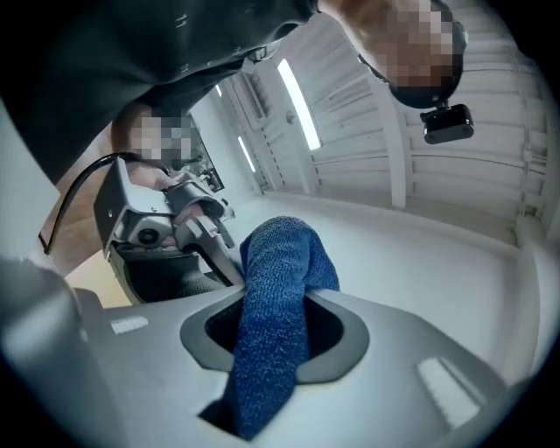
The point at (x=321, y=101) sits 55.4 in from the camera.
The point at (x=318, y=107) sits 58.7 in from the camera.
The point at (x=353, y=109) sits 45.6 in from the camera.
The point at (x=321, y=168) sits 84.2 in from the camera.
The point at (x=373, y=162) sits 52.4 in from the camera.
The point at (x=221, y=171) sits 132.7 in from the camera.
